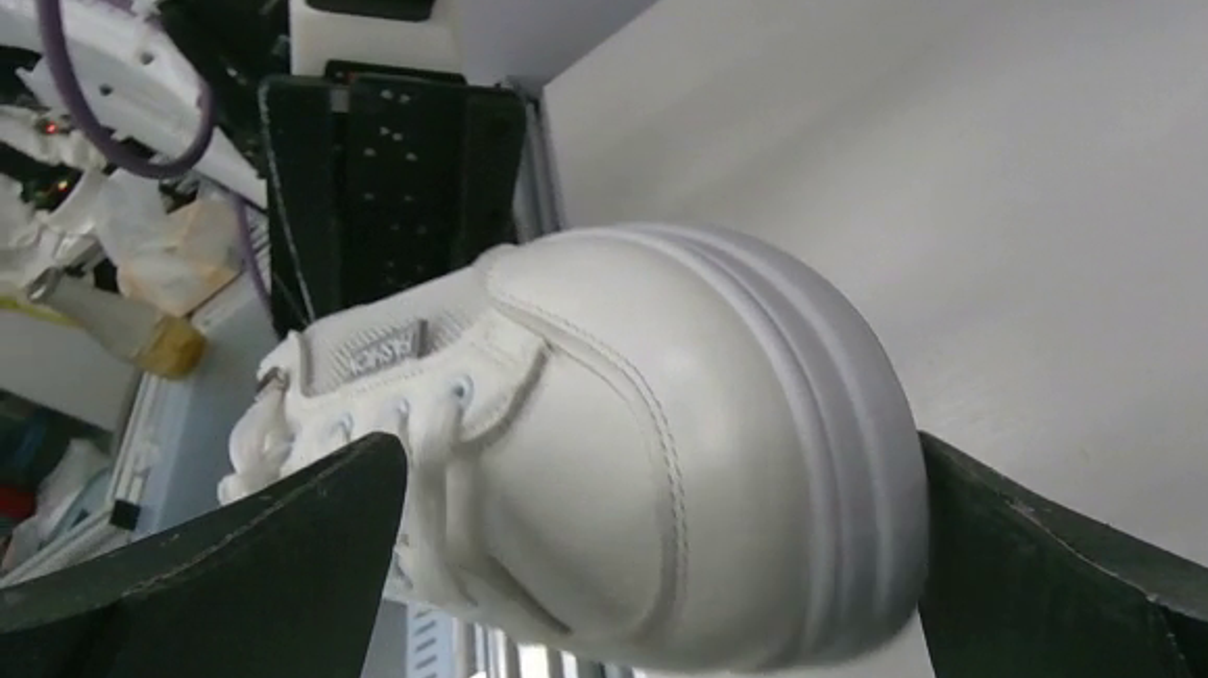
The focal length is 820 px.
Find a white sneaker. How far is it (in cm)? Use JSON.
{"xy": [651, 422], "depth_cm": 12.7}
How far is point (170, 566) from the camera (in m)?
0.085
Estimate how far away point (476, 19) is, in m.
0.789
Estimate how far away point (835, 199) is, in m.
0.501
